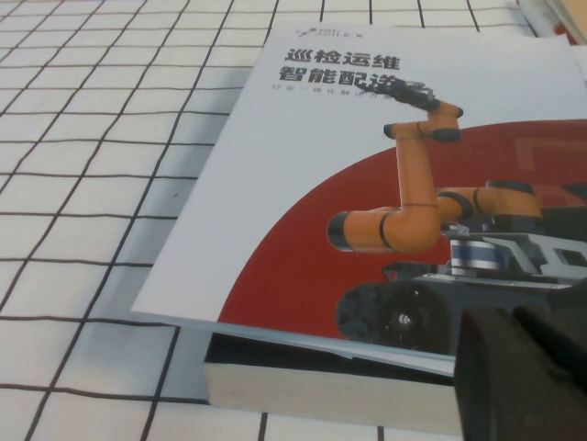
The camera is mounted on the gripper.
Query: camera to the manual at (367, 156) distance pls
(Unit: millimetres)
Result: about 280 millimetres
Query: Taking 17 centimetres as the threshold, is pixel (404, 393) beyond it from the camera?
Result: yes
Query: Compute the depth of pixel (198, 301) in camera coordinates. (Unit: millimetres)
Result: about 218 millimetres
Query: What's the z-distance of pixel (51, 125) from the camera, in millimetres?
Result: about 417 millimetres
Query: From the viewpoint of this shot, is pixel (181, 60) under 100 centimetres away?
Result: yes
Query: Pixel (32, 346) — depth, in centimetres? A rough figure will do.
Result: about 27 centimetres
